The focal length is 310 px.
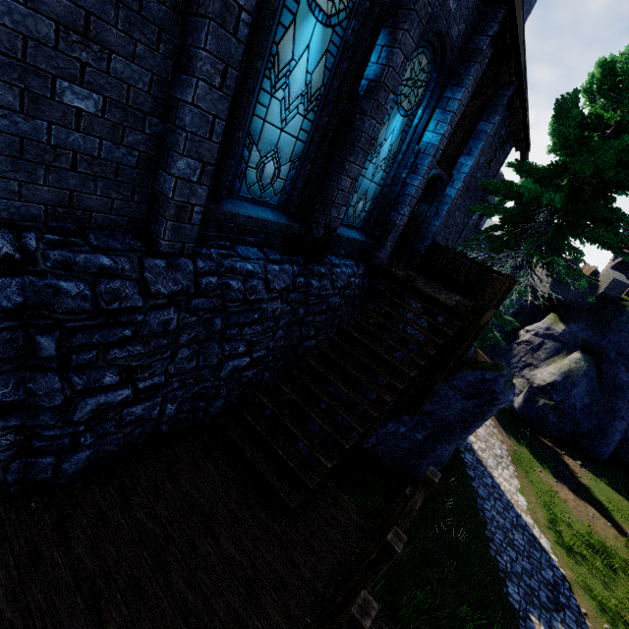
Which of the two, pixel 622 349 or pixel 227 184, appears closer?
pixel 227 184

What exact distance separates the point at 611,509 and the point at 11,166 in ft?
85.6

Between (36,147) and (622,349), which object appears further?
(622,349)

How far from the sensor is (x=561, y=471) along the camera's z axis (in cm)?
1894

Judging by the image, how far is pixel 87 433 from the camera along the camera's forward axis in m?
3.87

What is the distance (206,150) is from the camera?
352 centimetres

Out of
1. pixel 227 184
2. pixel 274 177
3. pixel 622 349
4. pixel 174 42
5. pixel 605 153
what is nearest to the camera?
pixel 174 42

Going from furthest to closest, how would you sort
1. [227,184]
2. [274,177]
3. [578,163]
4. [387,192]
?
[578,163], [387,192], [274,177], [227,184]

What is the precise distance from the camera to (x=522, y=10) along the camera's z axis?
1027 centimetres

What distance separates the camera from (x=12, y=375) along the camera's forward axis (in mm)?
3148

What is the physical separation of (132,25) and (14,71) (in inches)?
42.2

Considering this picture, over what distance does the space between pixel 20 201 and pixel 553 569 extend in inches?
741

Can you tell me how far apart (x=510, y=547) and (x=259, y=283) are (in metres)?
14.8

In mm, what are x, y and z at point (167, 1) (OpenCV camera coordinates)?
(-1378, -2935, 2949)

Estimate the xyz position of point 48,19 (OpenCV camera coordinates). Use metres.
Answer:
(-2.11, -2.34, 2.49)

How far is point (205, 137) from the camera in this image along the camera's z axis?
3.44 m

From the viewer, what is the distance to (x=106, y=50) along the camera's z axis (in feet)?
9.28

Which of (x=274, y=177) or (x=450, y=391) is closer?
(x=274, y=177)

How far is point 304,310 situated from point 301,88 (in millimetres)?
3756

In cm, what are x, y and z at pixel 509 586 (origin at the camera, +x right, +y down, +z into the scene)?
(676, 941, 1089)

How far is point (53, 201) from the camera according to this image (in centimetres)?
312

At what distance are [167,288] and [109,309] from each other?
2.20 feet

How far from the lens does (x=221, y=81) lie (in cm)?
325
